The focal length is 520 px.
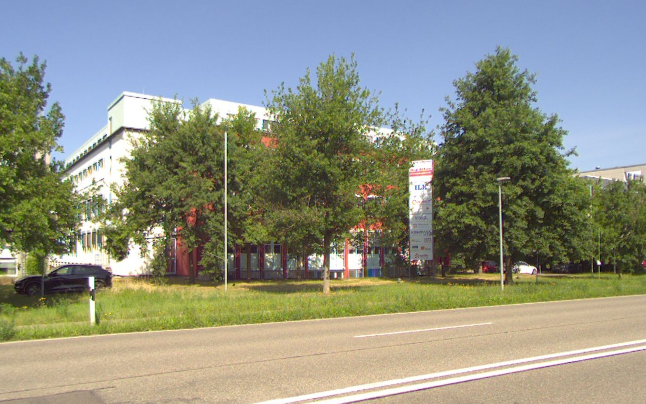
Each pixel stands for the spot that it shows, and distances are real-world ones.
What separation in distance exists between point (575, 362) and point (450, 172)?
29.1 metres

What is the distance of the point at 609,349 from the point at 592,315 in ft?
16.6

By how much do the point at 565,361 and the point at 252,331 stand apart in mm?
5106

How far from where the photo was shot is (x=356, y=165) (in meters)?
24.1

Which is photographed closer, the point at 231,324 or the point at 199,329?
the point at 199,329

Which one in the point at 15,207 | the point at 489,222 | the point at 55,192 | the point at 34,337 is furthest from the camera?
the point at 489,222

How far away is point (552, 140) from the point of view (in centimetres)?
3349

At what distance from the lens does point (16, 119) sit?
17.0m

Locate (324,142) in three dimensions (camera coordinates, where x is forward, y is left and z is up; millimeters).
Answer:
(23204, 5, 2480)

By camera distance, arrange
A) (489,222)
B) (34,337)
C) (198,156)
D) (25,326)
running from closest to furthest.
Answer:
(34,337) < (25,326) < (489,222) < (198,156)

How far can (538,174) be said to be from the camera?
31.6m

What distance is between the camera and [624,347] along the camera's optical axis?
8.10 meters

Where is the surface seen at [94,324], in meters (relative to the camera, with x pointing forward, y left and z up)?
(9.98, 4.64, -2.38)

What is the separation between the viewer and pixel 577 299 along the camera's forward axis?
57.5ft

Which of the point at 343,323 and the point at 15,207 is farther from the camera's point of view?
the point at 15,207

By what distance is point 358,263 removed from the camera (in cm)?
5440

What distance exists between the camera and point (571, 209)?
3133cm

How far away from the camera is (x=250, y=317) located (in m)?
12.0

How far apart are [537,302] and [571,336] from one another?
24.6 feet

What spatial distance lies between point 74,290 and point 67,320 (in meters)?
14.9

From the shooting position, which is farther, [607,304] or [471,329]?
[607,304]

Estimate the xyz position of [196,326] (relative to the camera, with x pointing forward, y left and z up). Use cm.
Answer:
(1034, 261, -246)

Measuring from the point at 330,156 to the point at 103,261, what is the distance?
33.1 meters
